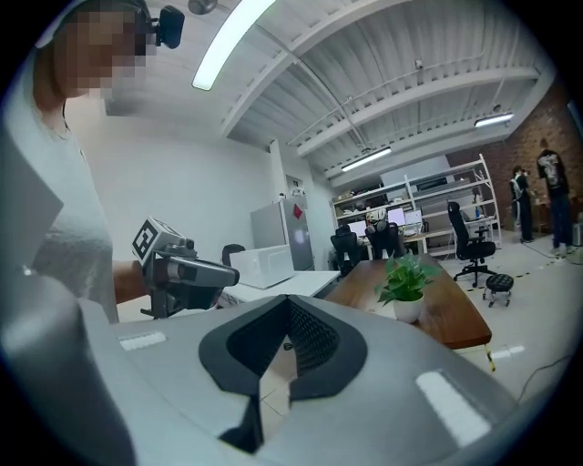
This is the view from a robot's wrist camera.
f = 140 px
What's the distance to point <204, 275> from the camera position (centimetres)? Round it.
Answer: Depth: 18 cm.
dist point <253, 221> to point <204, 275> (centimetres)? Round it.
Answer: That's roughly 161 cm.
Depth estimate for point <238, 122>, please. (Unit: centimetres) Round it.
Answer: About 174 cm.
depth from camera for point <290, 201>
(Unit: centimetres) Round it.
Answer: I'd estimate 159 cm.
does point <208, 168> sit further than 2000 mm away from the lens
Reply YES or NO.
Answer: NO
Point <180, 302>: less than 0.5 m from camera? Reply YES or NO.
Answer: YES
